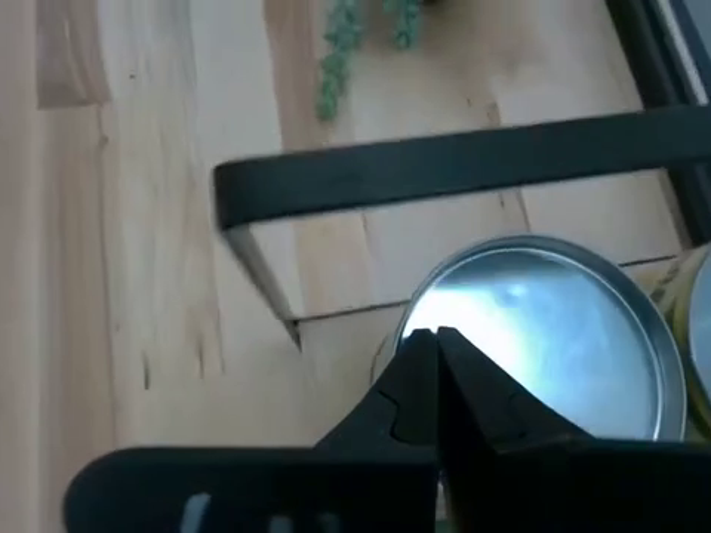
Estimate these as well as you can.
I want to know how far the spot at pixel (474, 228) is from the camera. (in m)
Approx. 0.262 m
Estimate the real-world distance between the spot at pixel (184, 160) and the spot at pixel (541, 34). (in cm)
Approx. 22.9 cm
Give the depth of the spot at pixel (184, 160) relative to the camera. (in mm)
Approx. 266 mm
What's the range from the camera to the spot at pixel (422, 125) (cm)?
Approx. 27.7 cm
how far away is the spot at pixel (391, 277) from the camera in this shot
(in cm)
Approx. 25.4 cm
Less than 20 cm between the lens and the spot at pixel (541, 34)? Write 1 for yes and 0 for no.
0
